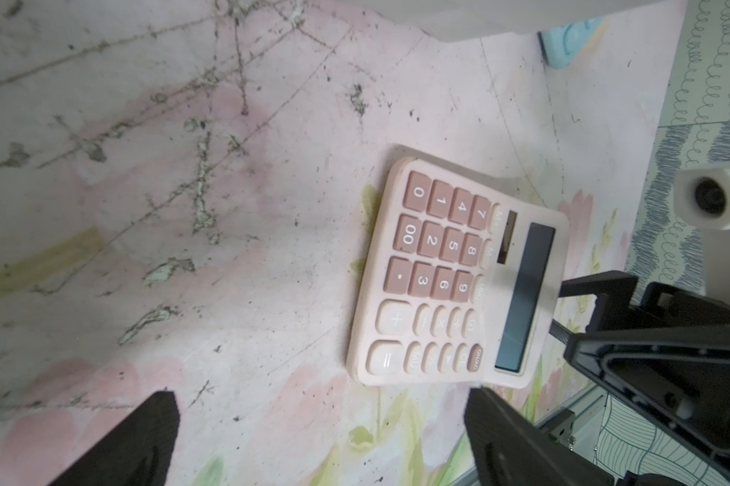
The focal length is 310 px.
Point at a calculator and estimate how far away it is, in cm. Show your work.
Pixel: (469, 250)
Endpoints: (435, 381), (485, 186)
Size in pixels = sqrt((485 - 435)^2 + (381 - 186)^2) = 201 px
Real size ≈ 11.8 cm
Distance = focal length * real size / size in pixels = 310 * 11.8 / 201 = 18.2 cm
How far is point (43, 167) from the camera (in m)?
0.09
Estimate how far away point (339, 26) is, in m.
0.14
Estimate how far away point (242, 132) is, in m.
0.12
